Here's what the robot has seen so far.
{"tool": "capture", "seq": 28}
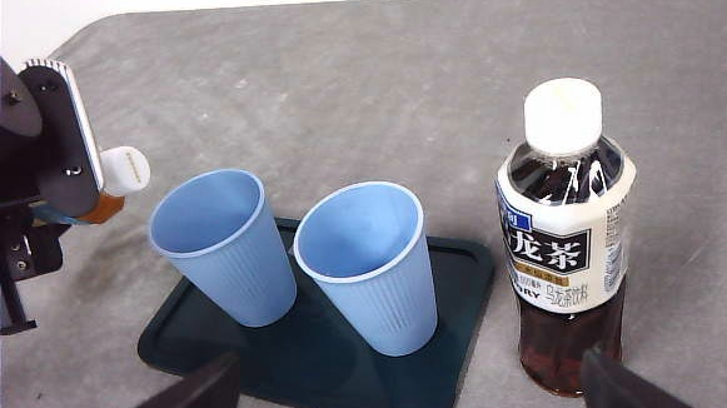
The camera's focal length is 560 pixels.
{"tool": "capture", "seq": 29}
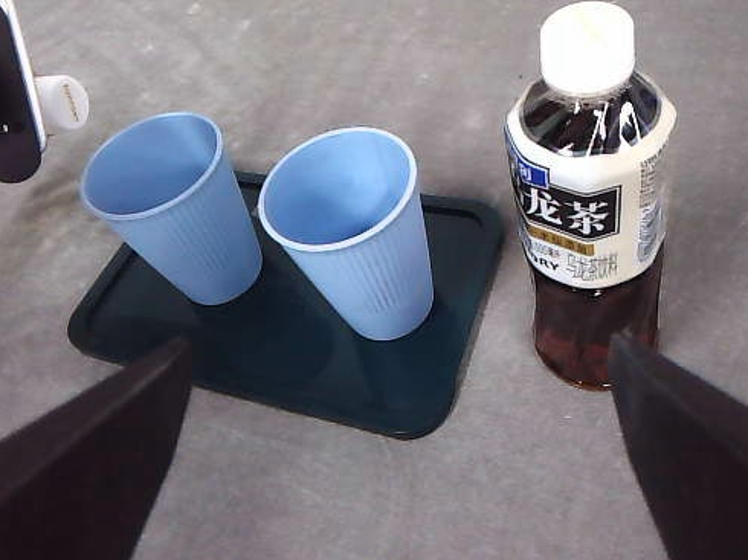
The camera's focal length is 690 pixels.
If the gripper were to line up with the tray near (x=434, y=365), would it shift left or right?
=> Should be right.
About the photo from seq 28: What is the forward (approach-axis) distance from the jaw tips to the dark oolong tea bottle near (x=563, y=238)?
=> 12.4 centimetres.
